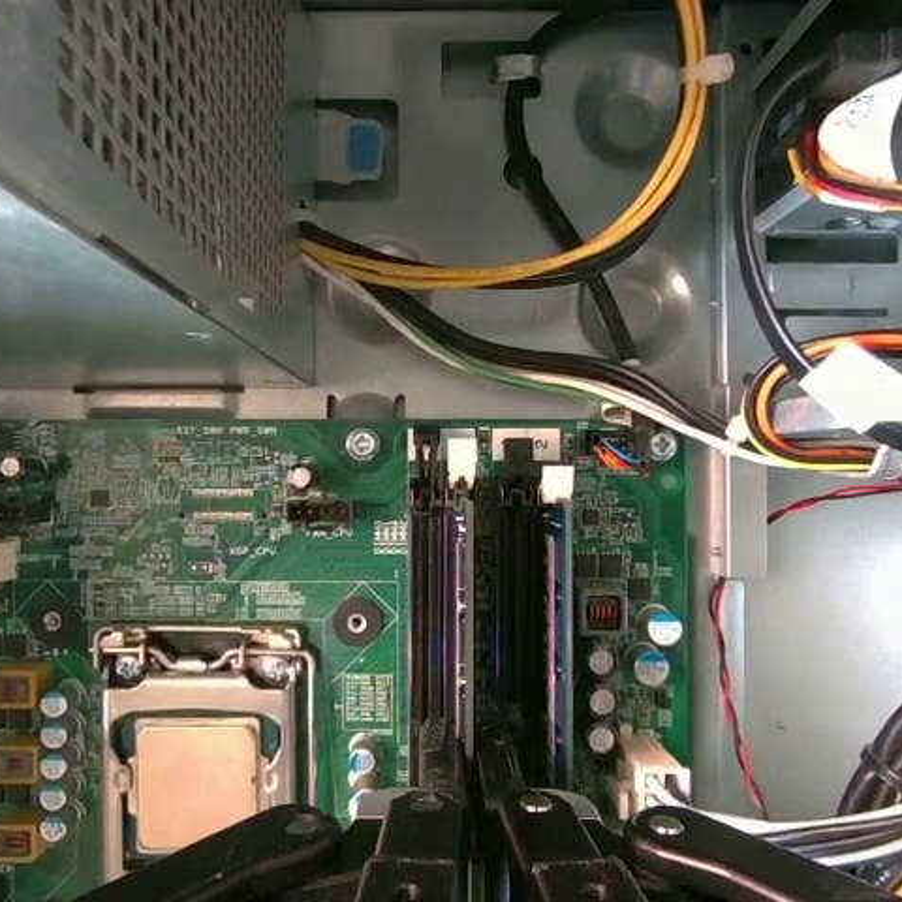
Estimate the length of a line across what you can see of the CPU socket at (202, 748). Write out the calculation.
Real size ≈ 5.0 cm
Endpoints: (104, 753), (315, 744)
Size in the image = √((315 - 104)² + (753 - 744)²) = 211 px
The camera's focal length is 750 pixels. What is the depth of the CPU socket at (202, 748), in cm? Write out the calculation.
Distance from the camera = focal length · real size / size in the image = 750 · 5.0 / 211 = 17.8 cm
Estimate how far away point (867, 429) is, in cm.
12.1
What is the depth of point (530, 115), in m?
0.191
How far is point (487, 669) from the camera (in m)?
0.167
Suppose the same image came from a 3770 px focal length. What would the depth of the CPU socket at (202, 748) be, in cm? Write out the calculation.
Distance from the camera = focal length · real size / size in the image = 3770 · 5.0 / 211 = 89.3 cm
